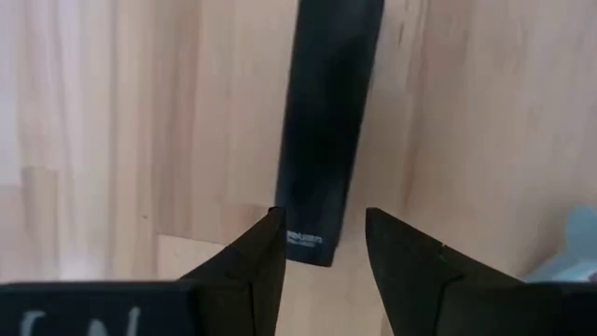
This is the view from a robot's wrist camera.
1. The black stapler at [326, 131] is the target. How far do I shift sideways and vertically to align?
0.0 cm to the left / 3.0 cm up
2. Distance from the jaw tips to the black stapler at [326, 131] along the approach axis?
1.8 cm
